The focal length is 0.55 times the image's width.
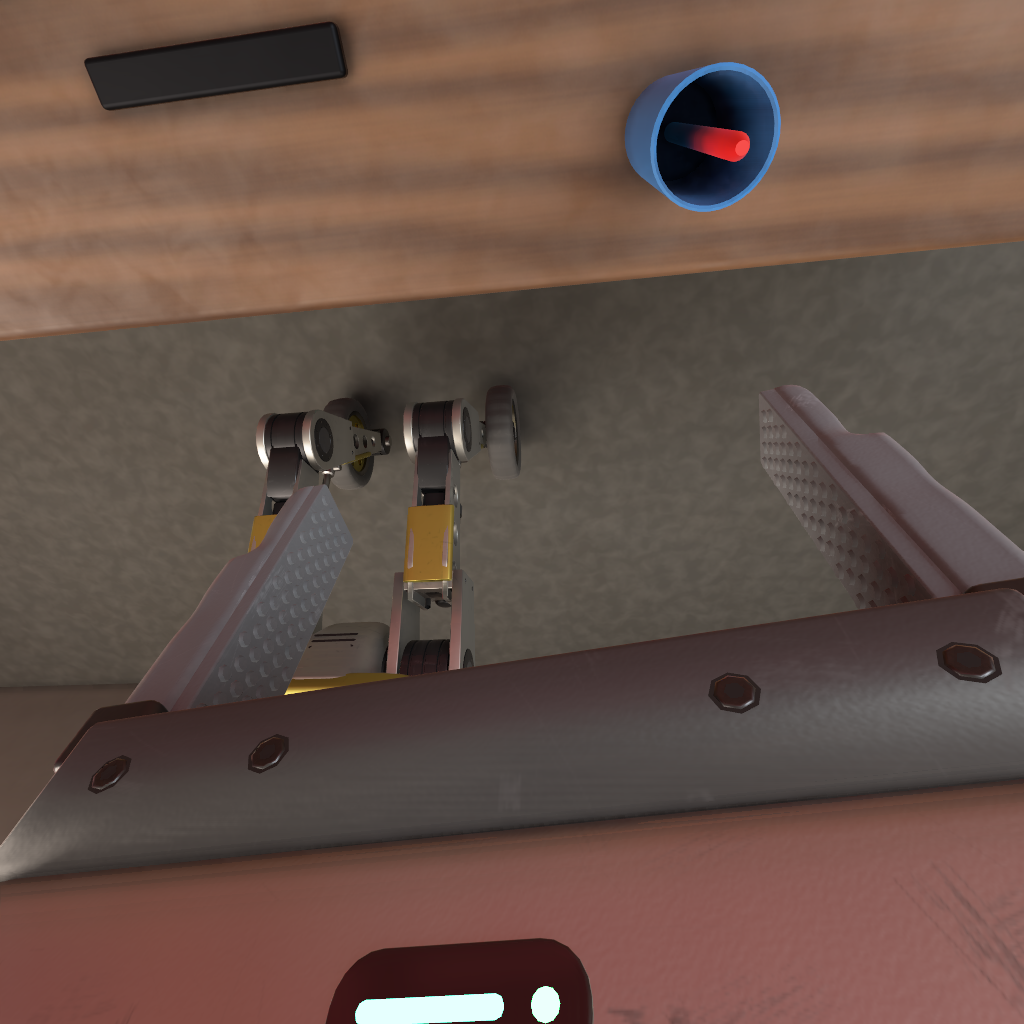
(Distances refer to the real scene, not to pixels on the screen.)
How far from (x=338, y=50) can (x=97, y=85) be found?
173 mm

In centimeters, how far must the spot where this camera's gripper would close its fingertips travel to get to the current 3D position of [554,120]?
37.2

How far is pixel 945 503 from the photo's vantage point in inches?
3.52

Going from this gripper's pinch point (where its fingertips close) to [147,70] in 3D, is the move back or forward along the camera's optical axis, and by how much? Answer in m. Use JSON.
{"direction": "forward", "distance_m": 0.246}

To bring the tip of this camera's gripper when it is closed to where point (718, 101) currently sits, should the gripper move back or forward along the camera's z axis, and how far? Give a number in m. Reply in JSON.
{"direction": "forward", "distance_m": 0.232}

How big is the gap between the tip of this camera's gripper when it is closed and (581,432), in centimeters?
128.5

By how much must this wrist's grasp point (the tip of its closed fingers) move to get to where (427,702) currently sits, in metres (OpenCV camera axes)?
(-0.016, 0.032, -0.087)

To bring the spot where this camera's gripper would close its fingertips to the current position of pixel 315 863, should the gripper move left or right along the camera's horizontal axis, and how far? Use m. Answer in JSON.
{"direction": "left", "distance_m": 0.024}

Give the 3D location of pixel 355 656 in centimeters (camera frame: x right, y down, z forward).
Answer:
(-19.9, 18.4, 74.3)

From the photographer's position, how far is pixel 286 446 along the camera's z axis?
0.91 metres

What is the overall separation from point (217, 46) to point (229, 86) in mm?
22

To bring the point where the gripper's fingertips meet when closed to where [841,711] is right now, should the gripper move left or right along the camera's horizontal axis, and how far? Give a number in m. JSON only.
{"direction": "right", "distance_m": 0.023}

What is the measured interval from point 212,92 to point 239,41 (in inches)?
1.51

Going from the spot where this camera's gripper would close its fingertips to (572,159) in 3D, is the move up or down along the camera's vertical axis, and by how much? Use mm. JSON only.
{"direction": "up", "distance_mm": 246}

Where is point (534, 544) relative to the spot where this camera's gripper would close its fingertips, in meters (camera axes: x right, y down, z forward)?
(0.056, 0.100, 1.466)

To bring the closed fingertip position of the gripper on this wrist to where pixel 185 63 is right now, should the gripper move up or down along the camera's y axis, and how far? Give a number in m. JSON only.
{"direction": "up", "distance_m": 0.293}

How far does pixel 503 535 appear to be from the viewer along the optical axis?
1606mm

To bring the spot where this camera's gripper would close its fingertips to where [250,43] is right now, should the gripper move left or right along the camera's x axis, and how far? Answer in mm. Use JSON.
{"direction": "left", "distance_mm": 180}

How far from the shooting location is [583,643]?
183.4 centimetres

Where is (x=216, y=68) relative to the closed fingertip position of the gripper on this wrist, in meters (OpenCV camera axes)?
(-0.207, -0.290, 0.243)
